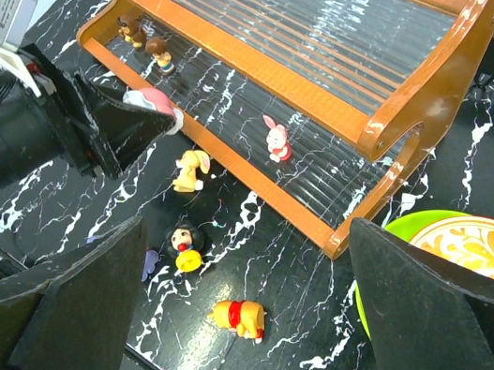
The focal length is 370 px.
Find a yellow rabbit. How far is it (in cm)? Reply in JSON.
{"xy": [192, 160], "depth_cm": 41.5}
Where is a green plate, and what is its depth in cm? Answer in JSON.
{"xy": [404, 227], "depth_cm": 33.6}
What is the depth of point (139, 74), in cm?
52.6
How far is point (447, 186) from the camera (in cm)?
36.0
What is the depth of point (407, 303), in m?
0.094
